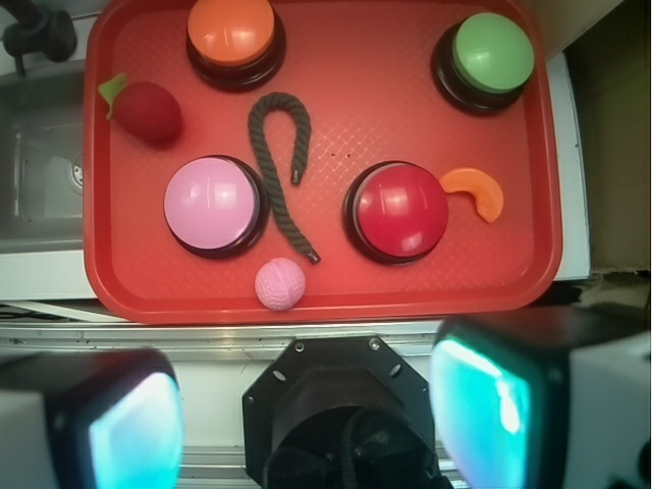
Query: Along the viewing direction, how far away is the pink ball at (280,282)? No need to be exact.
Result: Its depth is about 25 cm.
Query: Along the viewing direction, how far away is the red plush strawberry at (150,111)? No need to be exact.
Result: Its depth is about 26 cm.
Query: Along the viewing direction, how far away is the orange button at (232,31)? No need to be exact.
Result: Its depth is about 25 cm.
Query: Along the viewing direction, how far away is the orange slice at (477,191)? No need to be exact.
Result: Its depth is about 28 cm.
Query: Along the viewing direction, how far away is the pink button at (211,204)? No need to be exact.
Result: Its depth is about 26 cm.
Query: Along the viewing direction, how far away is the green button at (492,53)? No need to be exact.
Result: Its depth is about 26 cm.
